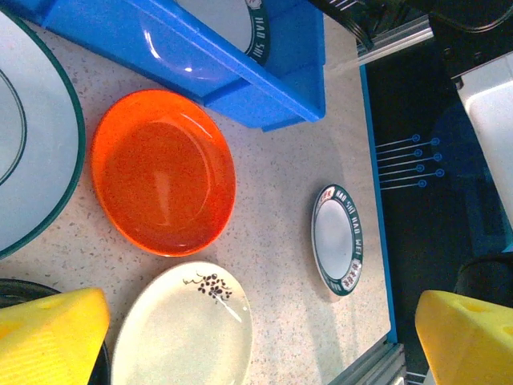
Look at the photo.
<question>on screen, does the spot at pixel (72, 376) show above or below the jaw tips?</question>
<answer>below</answer>
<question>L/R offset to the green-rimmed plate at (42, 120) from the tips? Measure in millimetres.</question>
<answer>151 millimetres left</answer>
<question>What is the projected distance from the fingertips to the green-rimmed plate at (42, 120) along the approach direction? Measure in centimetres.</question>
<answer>approximately 14.1 centimetres</answer>
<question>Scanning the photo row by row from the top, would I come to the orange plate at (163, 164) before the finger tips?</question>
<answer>yes</answer>
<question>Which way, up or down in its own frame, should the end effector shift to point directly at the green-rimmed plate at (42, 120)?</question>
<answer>up</answer>
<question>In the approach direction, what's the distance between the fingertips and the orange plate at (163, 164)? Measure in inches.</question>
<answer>approximately 7.9 inches</answer>
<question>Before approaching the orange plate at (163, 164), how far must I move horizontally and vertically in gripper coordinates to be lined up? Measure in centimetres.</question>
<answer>9.2 centimetres left; 3.6 centimetres down</answer>
